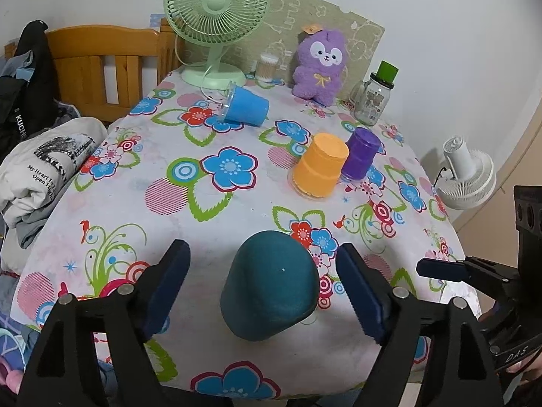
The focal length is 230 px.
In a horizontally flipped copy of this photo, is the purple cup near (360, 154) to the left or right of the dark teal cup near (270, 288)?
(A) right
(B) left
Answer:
B
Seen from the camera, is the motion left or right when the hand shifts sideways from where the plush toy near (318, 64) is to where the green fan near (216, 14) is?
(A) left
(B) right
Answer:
A
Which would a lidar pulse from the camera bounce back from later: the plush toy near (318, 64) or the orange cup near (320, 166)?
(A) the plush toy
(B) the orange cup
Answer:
A
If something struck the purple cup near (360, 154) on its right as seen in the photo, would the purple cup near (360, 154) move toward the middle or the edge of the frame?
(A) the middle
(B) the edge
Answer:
A
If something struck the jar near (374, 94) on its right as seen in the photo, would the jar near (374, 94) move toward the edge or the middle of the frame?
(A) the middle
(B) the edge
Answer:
A
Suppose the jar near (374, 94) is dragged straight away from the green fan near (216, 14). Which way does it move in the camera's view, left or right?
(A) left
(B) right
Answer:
B
